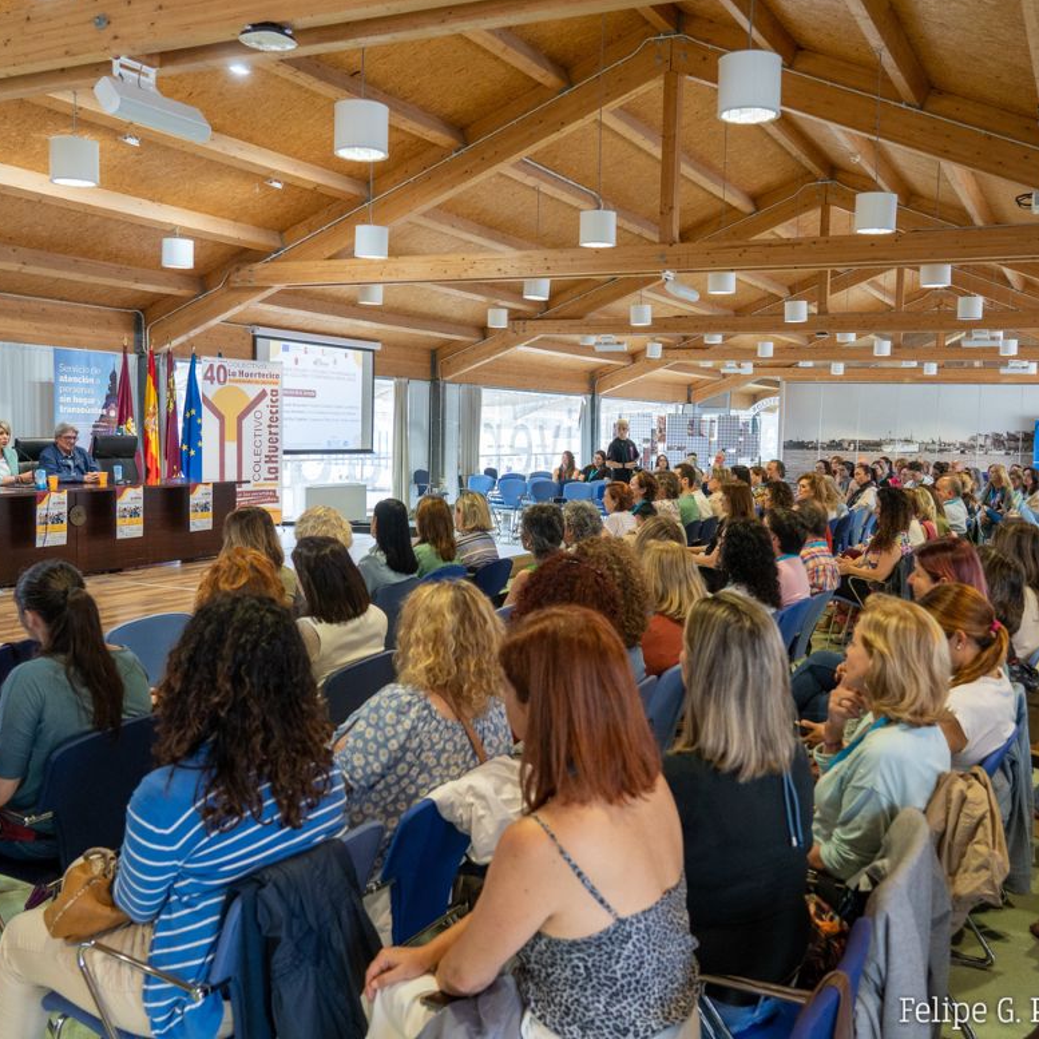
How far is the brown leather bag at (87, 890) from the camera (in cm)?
198.8
